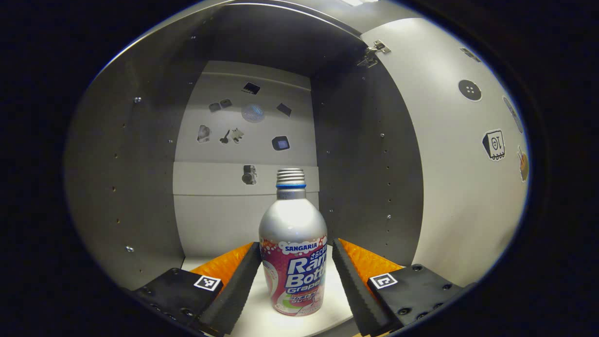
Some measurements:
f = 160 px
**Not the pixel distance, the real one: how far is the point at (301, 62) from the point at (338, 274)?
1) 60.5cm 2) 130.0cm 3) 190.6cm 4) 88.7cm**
1

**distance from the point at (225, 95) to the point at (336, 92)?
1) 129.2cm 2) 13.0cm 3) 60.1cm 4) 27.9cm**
4

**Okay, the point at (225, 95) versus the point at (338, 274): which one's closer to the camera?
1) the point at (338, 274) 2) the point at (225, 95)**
1

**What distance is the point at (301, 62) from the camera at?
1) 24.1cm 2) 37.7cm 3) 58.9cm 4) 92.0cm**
2

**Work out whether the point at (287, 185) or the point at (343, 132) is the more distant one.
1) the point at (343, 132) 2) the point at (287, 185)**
1

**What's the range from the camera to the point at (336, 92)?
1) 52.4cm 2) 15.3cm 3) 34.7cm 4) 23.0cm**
3

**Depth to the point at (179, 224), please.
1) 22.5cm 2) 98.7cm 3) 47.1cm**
1

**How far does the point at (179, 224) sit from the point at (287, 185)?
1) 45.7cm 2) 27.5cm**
2

